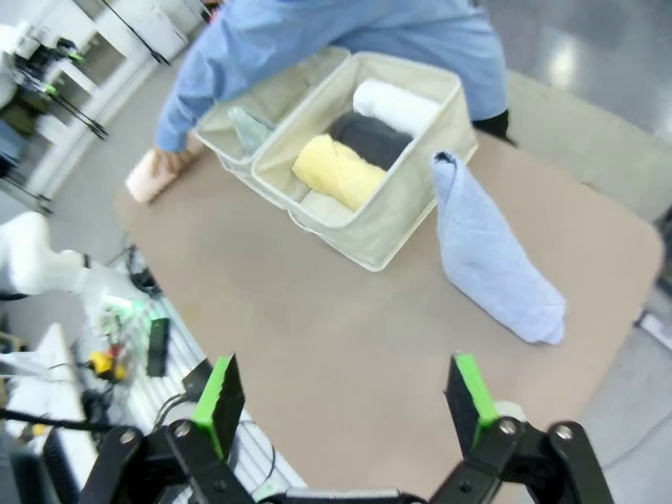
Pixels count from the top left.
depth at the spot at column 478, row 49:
594 millimeters
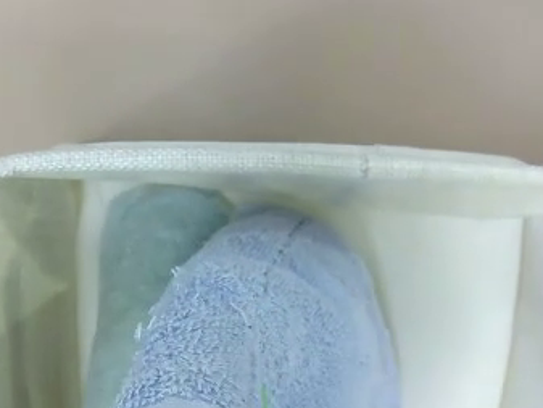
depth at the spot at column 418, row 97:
313 millimeters
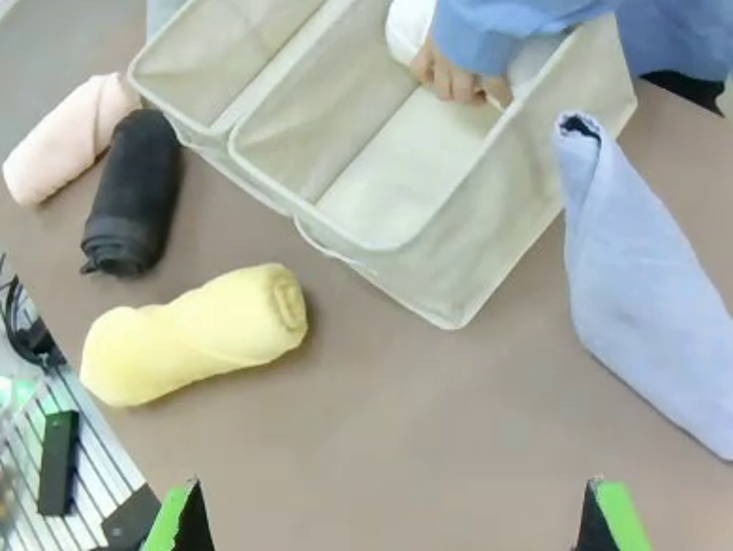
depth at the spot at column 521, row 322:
538 millimeters
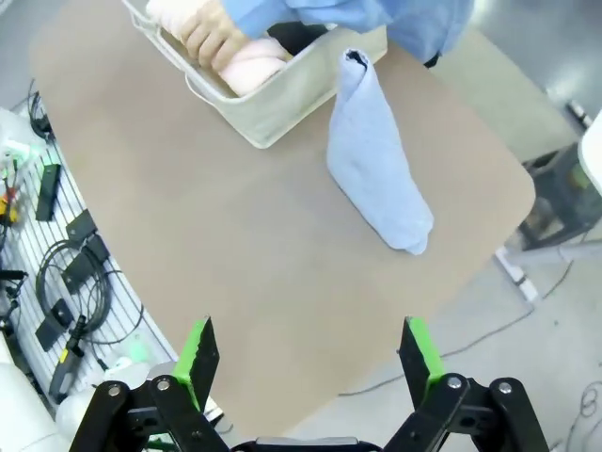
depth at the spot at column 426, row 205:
428 millimeters
